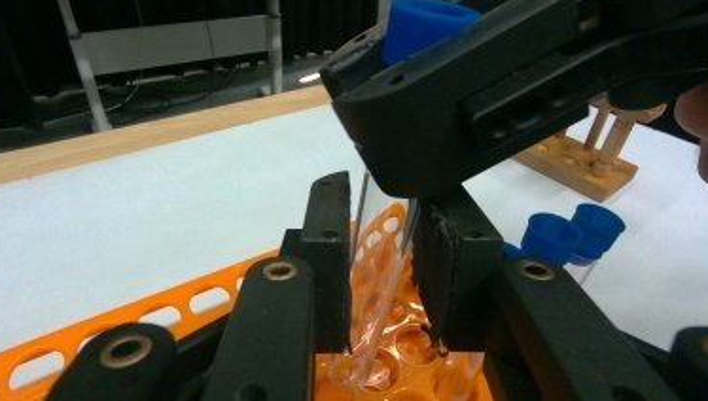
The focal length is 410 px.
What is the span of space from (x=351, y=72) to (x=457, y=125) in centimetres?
2.6

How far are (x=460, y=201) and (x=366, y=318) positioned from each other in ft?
0.113

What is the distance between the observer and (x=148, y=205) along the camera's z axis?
31.6cm

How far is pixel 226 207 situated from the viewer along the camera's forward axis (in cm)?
32.0

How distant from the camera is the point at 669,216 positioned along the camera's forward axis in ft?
1.160

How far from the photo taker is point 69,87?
182.9 cm

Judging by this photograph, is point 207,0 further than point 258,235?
Yes

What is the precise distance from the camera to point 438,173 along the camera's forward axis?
7.4 centimetres

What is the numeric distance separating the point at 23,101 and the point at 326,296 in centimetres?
170.1

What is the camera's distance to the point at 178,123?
18.36 inches

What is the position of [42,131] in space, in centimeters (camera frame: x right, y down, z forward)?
(-123.5, -27.4, 158.3)

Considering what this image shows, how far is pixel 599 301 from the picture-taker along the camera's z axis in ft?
0.888

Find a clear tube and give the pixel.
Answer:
(381, 241)

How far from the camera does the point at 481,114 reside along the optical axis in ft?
0.217

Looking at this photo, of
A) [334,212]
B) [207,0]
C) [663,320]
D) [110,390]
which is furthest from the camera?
[207,0]

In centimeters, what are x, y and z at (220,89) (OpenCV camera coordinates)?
(-66.2, -54.9, 200.9)

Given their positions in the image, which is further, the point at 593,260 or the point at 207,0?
the point at 207,0

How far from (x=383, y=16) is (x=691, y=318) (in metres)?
2.734
